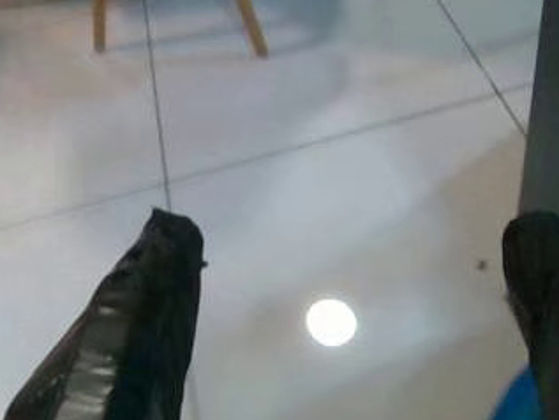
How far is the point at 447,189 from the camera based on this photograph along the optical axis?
3.402ft

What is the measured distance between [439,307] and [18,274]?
0.606 metres

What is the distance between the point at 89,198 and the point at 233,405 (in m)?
0.432

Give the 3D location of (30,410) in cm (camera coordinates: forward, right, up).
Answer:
(6.9, -2.4, -1.9)

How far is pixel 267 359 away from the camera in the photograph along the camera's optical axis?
924mm

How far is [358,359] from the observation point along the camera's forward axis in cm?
90.6

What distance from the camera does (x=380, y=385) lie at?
882 millimetres

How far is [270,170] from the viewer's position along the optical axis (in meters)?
1.118

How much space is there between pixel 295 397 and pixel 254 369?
0.064 m

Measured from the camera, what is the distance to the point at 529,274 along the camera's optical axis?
99 mm

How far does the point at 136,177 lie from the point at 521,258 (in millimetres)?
1085

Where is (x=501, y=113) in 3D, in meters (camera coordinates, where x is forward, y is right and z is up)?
(1.113, 0.345, 0.149)

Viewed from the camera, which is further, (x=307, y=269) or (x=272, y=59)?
(x=272, y=59)

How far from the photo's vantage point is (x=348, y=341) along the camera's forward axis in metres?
0.921

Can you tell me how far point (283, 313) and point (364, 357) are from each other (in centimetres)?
12.3

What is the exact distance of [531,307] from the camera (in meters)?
0.098

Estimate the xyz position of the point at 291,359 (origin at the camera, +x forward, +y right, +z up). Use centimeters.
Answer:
(91.9, 1.6, -18.8)

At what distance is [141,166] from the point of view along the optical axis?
116.5cm

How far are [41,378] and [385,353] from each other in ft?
2.821

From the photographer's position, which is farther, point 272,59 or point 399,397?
point 272,59
